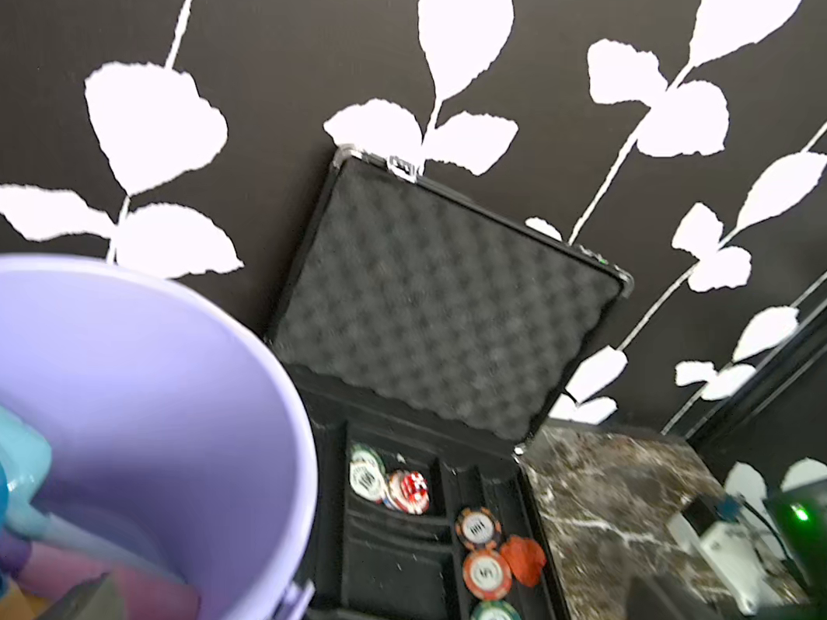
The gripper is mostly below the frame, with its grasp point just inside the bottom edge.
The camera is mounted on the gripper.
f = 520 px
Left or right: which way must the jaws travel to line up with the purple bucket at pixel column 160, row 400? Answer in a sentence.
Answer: The lateral correction needed for the purple bucket at pixel column 160, row 400 is to the left.
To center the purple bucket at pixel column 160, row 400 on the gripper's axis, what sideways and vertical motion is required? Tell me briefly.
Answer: Shift 5.0 in to the left and 4.0 in down.
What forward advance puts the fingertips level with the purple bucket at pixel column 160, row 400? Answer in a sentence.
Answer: The approach depth from the fingertips to the purple bucket at pixel column 160, row 400 is about 7.6 in.
